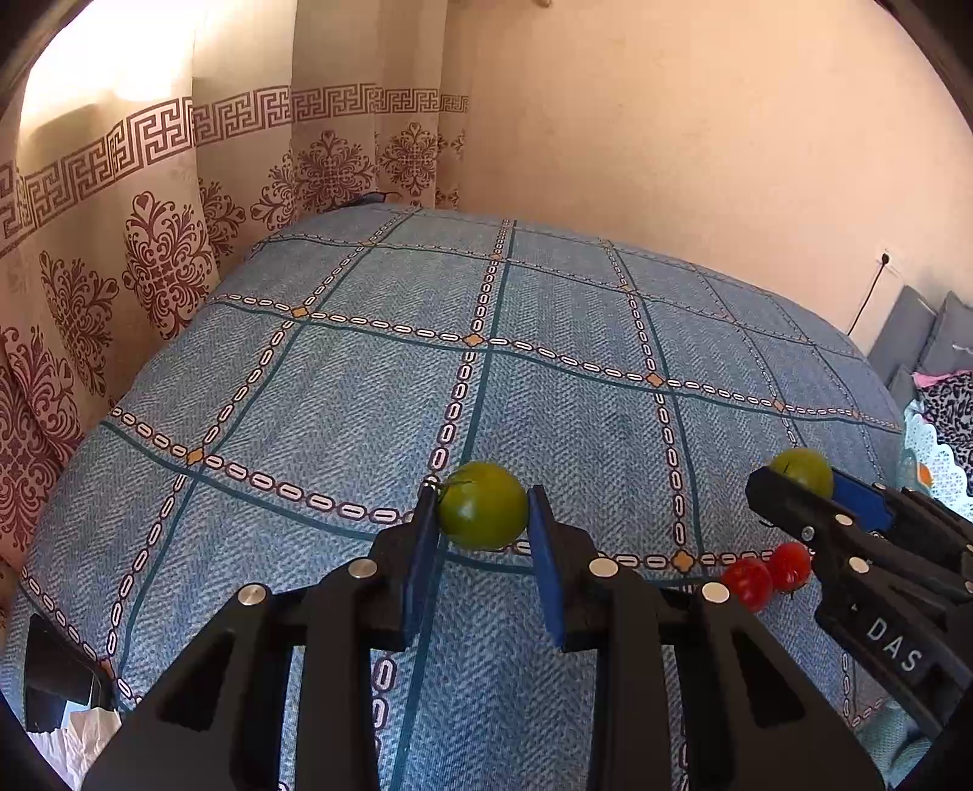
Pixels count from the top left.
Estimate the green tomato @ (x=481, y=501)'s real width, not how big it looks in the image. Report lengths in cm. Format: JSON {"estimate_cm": 2.7}
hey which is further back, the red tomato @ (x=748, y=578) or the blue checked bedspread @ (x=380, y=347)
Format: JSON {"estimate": "blue checked bedspread"}
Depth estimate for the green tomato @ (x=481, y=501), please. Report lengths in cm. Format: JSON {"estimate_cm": 10.8}
